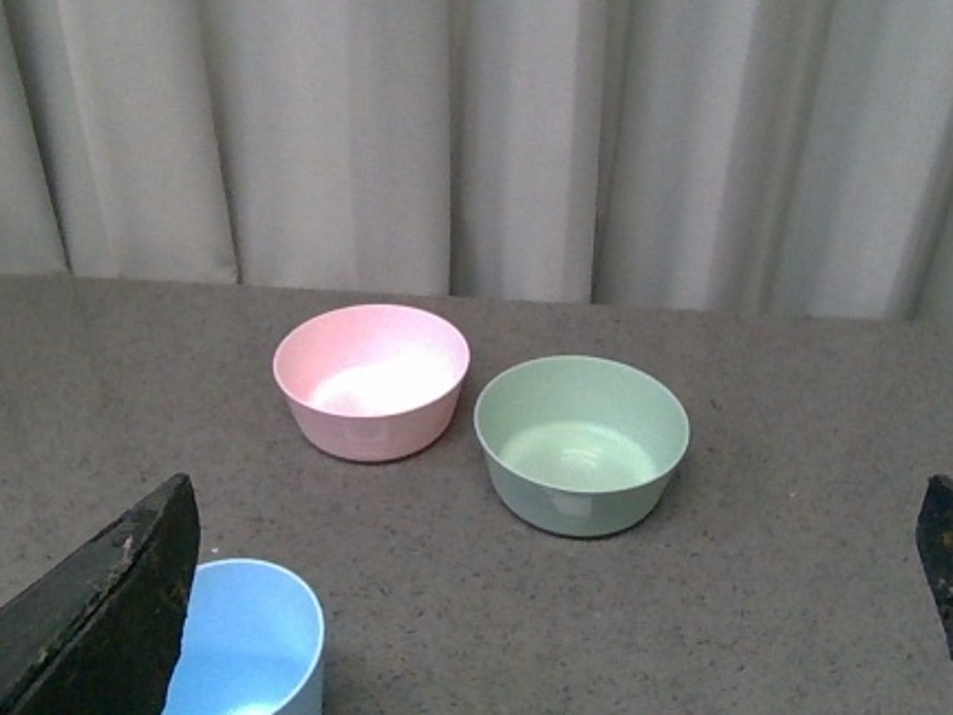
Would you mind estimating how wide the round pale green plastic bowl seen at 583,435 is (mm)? around 112 millimeters
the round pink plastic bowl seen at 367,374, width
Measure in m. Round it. around 0.11 meters
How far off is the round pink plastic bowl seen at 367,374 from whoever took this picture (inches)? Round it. around 23 inches
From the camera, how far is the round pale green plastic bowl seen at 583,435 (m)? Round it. around 0.54 meters
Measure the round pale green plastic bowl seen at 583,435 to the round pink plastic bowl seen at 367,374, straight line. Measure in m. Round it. around 0.15 meters
